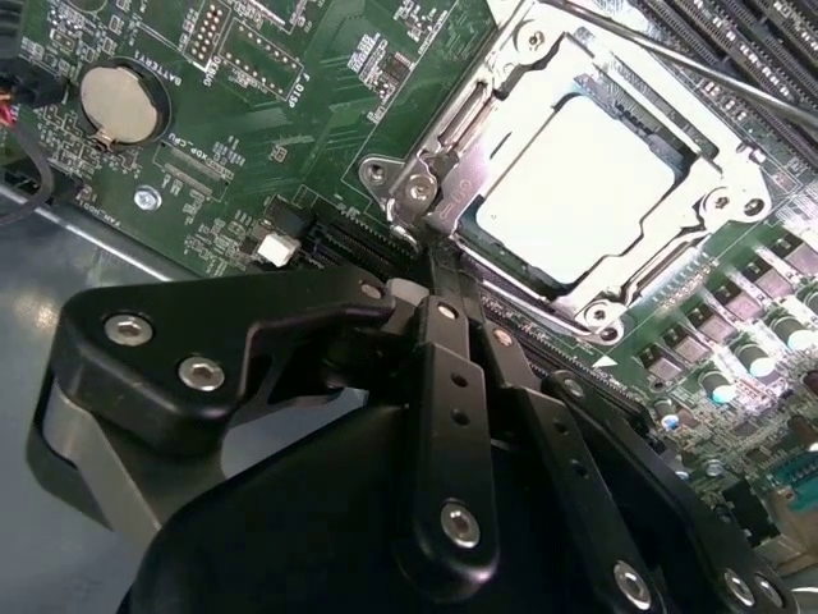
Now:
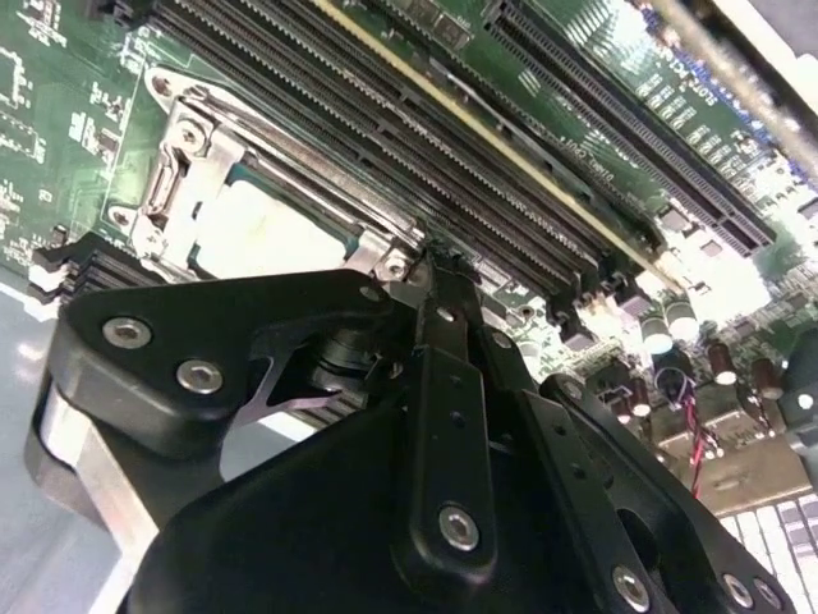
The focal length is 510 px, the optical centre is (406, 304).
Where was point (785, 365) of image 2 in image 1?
out of view
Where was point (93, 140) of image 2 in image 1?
[377, 69]
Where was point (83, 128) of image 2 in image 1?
[370, 54]
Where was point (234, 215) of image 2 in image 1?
[550, 145]
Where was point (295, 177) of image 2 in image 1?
[633, 93]
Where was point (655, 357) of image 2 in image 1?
out of view
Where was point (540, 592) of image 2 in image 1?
on the gripper
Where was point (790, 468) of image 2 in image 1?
out of view
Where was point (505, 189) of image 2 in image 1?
out of view
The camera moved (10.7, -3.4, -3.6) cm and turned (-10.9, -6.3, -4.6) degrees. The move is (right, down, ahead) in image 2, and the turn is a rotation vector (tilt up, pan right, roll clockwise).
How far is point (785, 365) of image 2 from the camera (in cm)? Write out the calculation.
Match in image 1: out of view, so can't triangulate
Depth ≈ 16.1 cm
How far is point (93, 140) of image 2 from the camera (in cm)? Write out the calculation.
Match in image 1: (377, 69)
Lens distortion: small
With the camera's turn undone = (377, 69) rotated by (10.9, 6.3, 4.6) degrees = (459, -62)
Parallax in x = 459 - 93 = 366 px
Pixels from centre = 459 - 406 = 53 px
Depth = (focal length · move right - pixels from centre · move ahead) / parallax = (510 · 10.7 - 53 · (-3.6)) / 366 = (5457 - (-190.8)) / 366 = 5647.8 / 366 = 15.4 cm
